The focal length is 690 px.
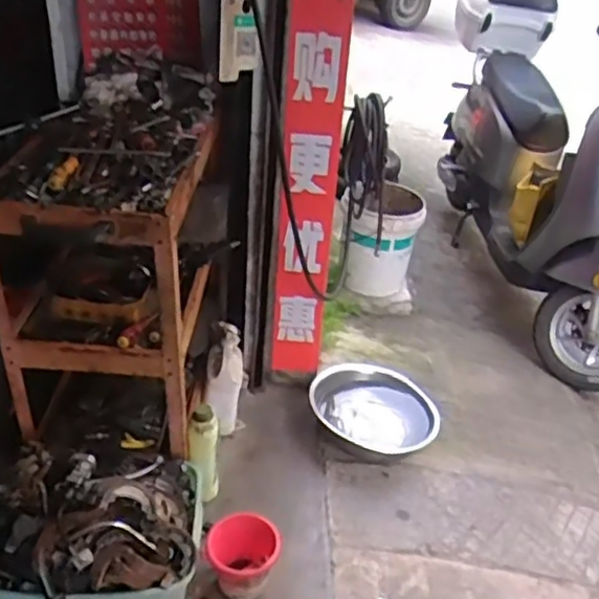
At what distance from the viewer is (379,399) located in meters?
2.078

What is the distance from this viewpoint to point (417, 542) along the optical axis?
1.690 m

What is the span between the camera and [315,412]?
6.566 feet

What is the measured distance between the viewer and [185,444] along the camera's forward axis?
5.151 ft

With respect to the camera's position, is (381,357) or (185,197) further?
(381,357)

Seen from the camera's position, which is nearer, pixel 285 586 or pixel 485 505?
pixel 285 586

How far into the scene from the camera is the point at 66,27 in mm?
1817

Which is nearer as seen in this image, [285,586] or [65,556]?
[65,556]

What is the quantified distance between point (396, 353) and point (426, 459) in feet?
1.992

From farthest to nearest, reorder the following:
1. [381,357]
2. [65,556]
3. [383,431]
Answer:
1. [381,357]
2. [383,431]
3. [65,556]

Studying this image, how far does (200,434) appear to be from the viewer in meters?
1.576

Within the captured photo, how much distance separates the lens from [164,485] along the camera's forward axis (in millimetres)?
1443

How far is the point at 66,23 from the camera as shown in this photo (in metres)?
1.812

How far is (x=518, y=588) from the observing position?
5.390 ft

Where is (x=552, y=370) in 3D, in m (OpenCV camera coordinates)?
(1.025, 0.287, 2.798)

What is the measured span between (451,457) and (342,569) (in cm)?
58.3

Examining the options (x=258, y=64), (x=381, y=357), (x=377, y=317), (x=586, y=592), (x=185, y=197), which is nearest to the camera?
(x=185, y=197)

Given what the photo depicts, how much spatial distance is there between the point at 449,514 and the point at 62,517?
99.2 centimetres

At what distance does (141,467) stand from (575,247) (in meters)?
1.885

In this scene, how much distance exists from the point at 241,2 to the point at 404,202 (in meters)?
1.563

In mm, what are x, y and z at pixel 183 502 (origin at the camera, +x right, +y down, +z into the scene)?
(-248, 435, 1477)

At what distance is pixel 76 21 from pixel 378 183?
35.84 inches

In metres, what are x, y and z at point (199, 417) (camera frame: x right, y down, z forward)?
(-0.228, 0.269, 1.573)
